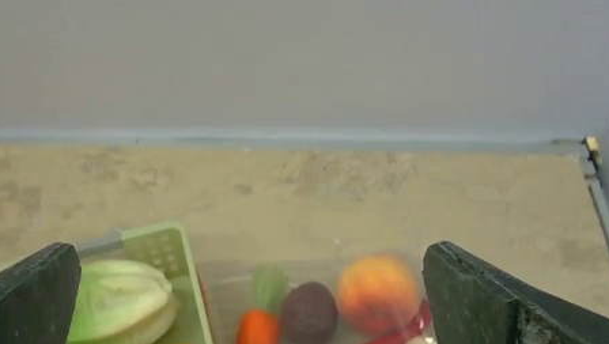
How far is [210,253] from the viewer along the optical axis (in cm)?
65.1

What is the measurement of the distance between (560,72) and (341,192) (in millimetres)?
283

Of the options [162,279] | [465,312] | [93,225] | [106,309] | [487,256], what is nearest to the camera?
[465,312]

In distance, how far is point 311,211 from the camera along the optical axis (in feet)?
2.263

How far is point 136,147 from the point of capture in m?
0.772

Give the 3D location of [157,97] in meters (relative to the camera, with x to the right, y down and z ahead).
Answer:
(-0.192, -0.096, 0.749)

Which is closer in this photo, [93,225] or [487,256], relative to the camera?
[487,256]

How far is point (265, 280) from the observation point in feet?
1.942

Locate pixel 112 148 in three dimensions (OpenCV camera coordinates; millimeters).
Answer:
(-260, -31, 774)

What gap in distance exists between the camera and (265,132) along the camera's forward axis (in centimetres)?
77.5

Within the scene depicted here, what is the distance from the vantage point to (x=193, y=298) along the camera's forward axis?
58.0cm

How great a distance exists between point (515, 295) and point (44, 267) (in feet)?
0.310

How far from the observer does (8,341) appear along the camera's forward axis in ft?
0.338

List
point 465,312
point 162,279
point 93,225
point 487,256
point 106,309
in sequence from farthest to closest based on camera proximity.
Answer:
point 93,225
point 487,256
point 162,279
point 106,309
point 465,312

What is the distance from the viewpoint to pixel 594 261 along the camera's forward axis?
0.635 m

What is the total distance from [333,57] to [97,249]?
13.55 inches

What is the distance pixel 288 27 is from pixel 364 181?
20.3cm

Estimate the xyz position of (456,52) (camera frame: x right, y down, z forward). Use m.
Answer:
(0.169, -0.135, 0.685)

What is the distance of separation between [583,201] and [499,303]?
25.55 inches

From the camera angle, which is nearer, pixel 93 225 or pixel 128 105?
pixel 93 225

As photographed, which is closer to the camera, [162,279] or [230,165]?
[162,279]

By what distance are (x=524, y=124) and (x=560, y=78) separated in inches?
2.91

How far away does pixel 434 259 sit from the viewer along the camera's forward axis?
0.146 m
